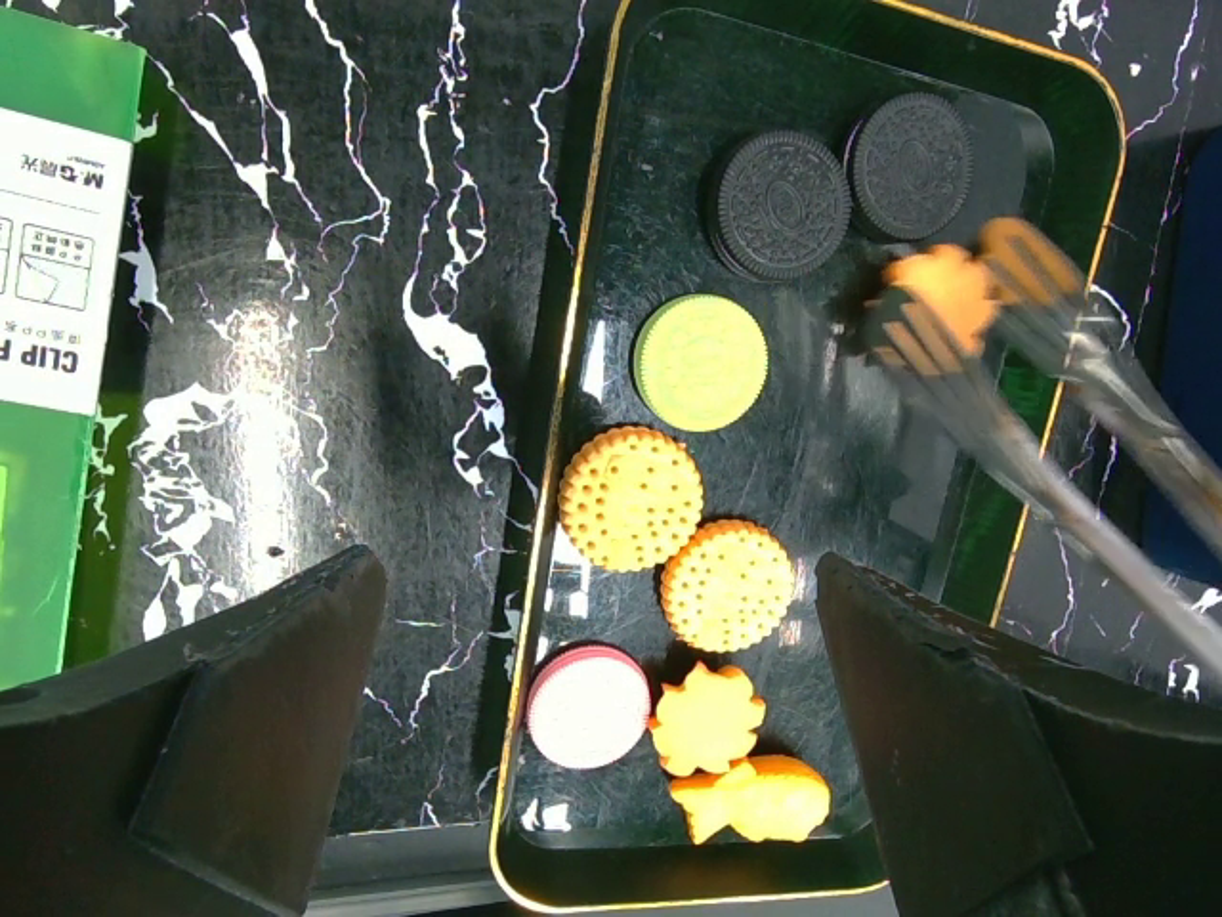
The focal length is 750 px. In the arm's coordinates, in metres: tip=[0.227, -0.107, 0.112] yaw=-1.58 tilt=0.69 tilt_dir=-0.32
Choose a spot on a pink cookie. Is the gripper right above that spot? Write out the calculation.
Pink cookie: pixel (587, 707)
Spot straight below the gripper: (541, 474)
Error right in the image: about 0.017 m
Error up in the image: about -0.088 m
Image right, in the arm's axes = (cos(yaw), sin(yaw)) = (cos(-1.58), sin(-1.58)) = (-0.009, -1.000)
Image up, in the arm's axes = (-sin(yaw), cos(yaw)) = (1.000, -0.009)
Move = error right * image right + error up * image up = 0.017 * (-0.009, -1.000) + (-0.088) * (1.000, -0.009) = (-0.088, -0.016) m
New position = tip + move = (0.227, -0.107) + (-0.088, -0.016) = (0.139, -0.123) m
Length of the move = sqrt((-0.088)^2 + (-0.016)^2) = 0.089 m
Lined up (within 0.02 m)? 0.089 >= 0.02, so no
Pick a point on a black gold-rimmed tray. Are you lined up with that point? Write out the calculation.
Black gold-rimmed tray: pixel (829, 463)
Spot straight below the gripper: (541, 474)
Error right in the image: about 0.109 m
Error up in the image: about -0.005 m
Image right, in the arm's axes = (cos(yaw), sin(yaw)) = (cos(-1.58), sin(-1.58)) = (-0.009, -1.000)
Image up, in the arm's axes = (-sin(yaw), cos(yaw)) = (1.000, -0.009)
Move = error right * image right + error up * image up = 0.109 * (-0.009, -1.000) + (-0.005) * (1.000, -0.009) = (-0.006, -0.109) m
New position = tip + move = (0.227, -0.107) + (-0.006, -0.109) = (0.221, -0.216) m
Length of the move = sqrt((-0.006)^2 + (-0.109)^2) = 0.109 m
Lined up (within 0.02 m)? 0.109 >= 0.02, so no
